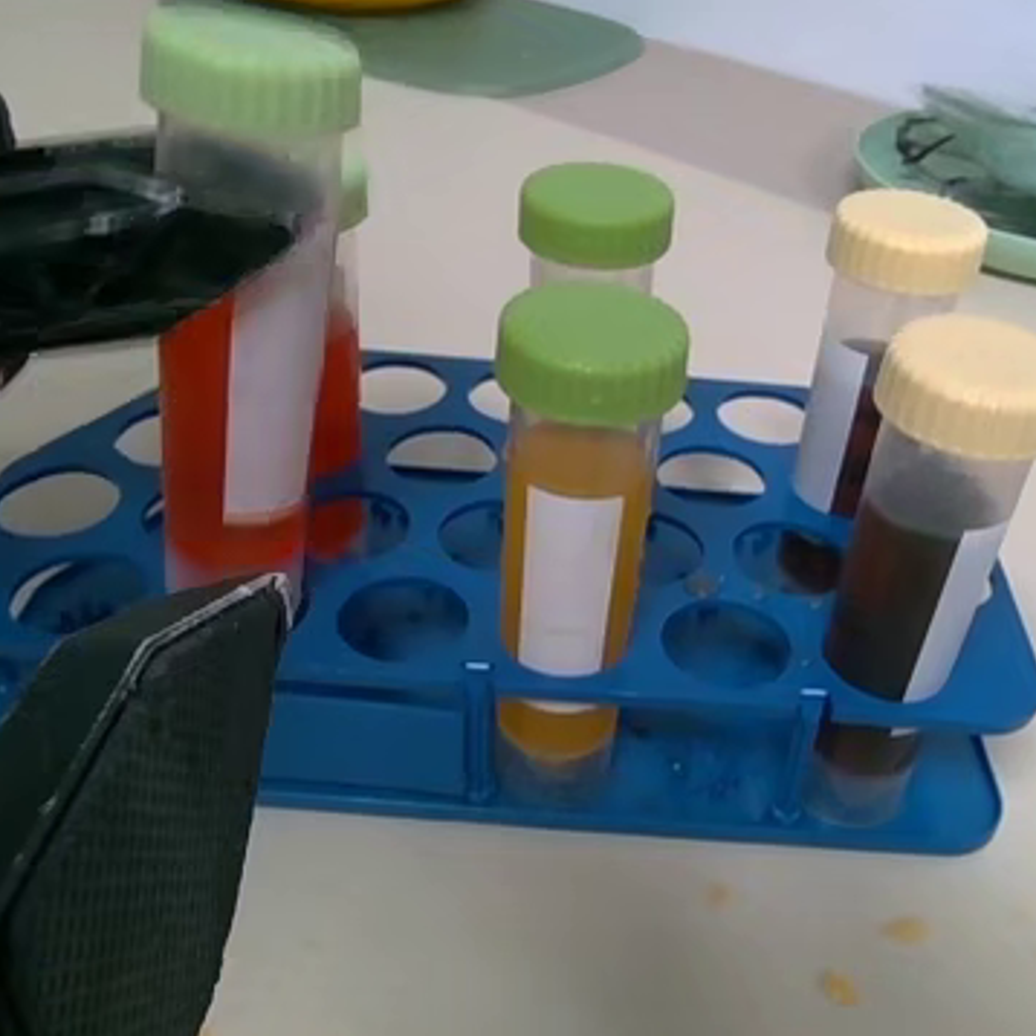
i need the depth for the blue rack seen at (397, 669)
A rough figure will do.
23 cm
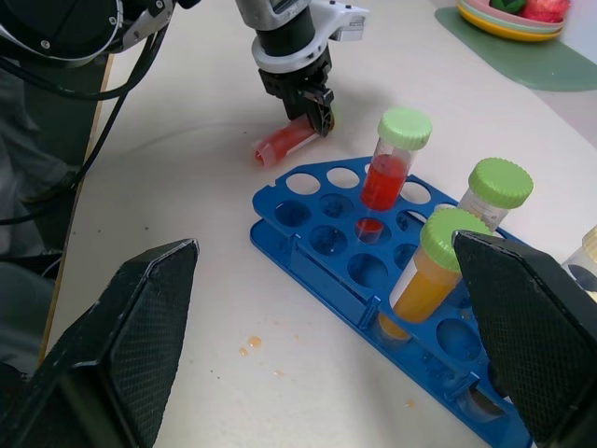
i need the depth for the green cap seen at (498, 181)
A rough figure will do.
21 cm
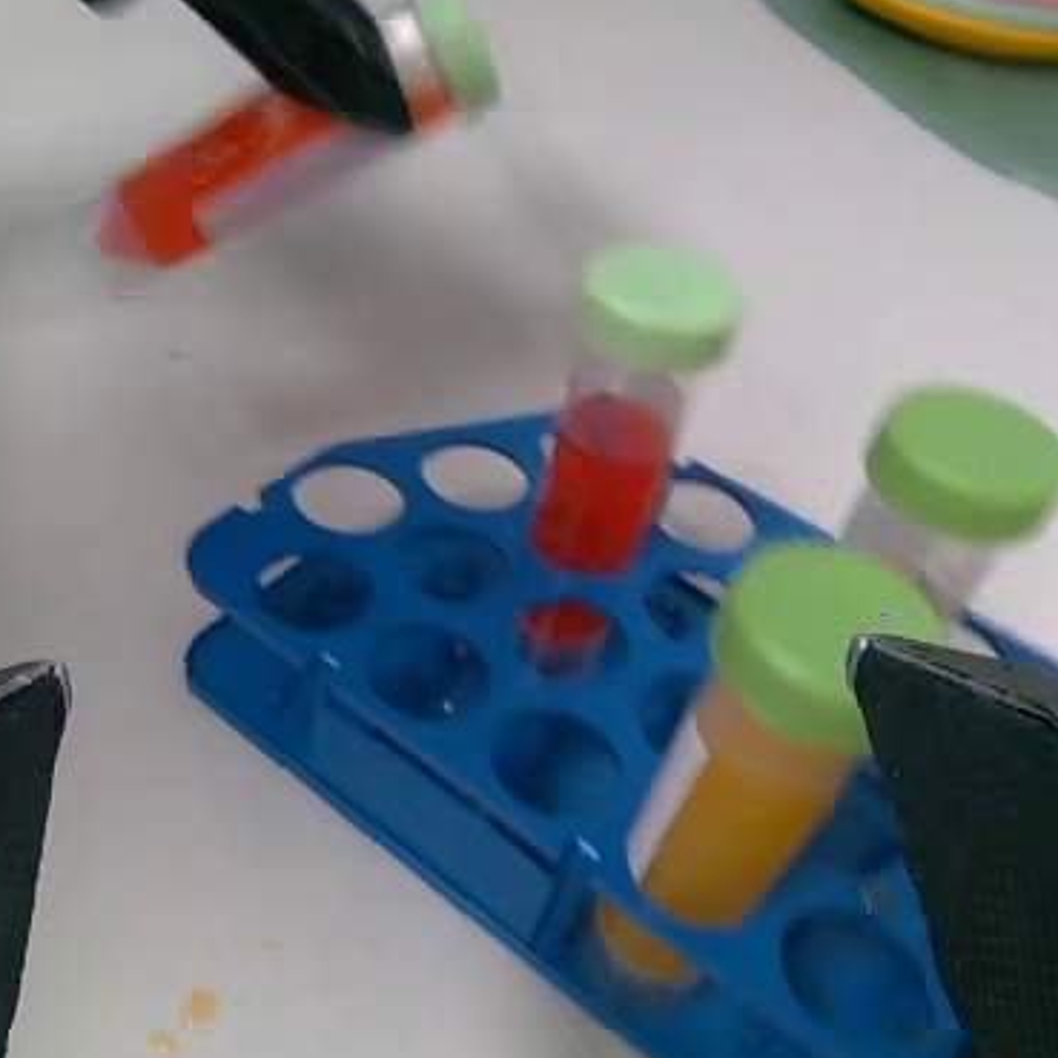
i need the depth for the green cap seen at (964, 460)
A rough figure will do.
20 cm
